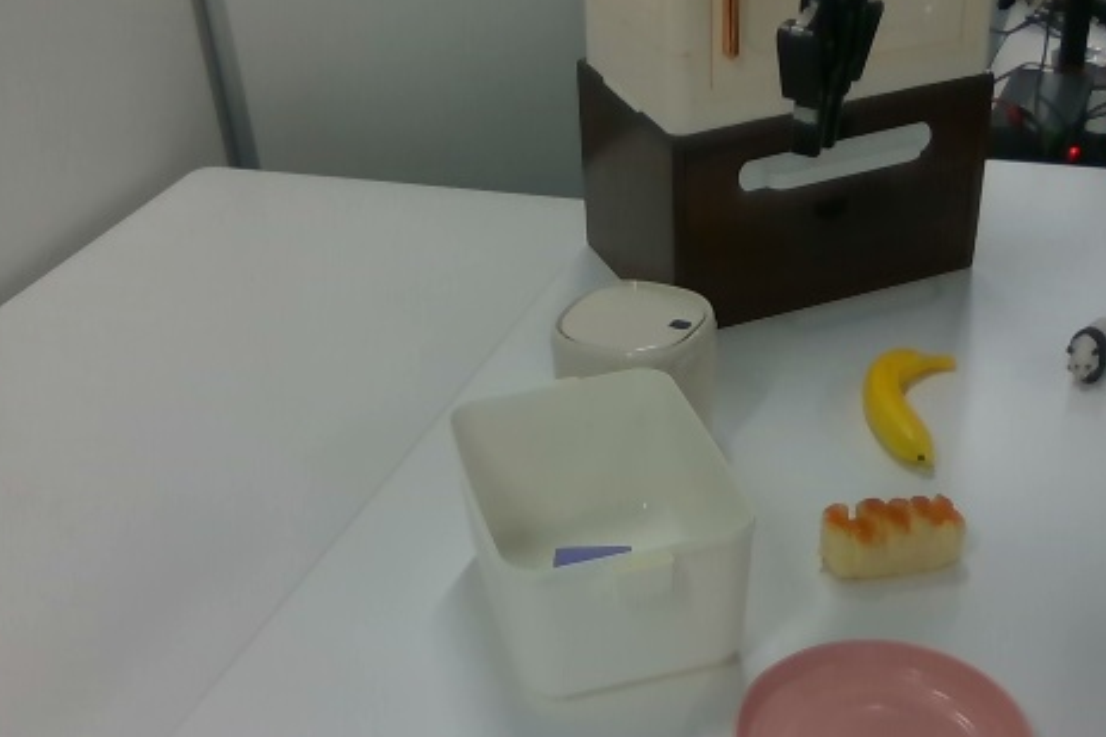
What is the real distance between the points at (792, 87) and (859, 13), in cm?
6.9
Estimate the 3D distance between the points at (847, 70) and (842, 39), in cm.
4.2
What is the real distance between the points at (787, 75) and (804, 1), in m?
0.05
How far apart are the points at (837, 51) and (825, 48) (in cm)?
0.8
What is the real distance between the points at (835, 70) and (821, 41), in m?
0.02
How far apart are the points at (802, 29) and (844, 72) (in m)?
0.08
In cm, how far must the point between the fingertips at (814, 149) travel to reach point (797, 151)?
1.8
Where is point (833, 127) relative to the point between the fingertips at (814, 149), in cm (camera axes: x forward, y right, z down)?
-0.3, 1.4, -1.5
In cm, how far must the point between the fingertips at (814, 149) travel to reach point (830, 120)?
2.3
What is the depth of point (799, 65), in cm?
99.3
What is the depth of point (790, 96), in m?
1.02
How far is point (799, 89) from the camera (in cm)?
101.9
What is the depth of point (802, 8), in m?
0.99
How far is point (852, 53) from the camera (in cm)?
103.8
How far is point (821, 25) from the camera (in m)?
0.99
